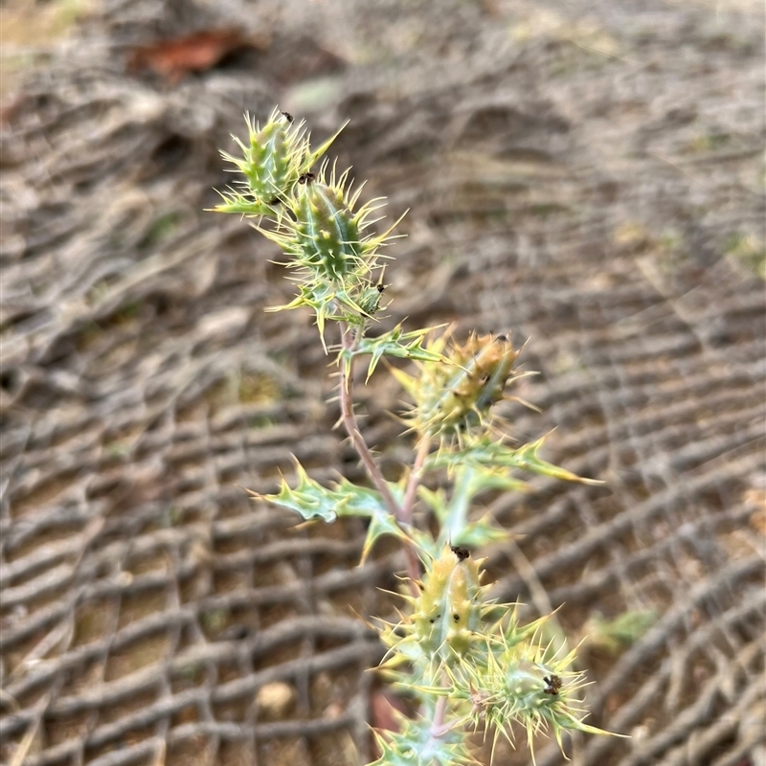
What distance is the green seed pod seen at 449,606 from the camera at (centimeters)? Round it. 25 cm
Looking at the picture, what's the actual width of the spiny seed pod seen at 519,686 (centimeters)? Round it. 3 cm
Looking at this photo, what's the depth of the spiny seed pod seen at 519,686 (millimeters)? 244 mm
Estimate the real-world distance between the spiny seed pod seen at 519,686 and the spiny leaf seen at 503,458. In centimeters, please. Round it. 7 cm
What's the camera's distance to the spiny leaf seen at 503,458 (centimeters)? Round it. 29 cm
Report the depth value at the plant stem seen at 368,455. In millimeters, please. 283 mm
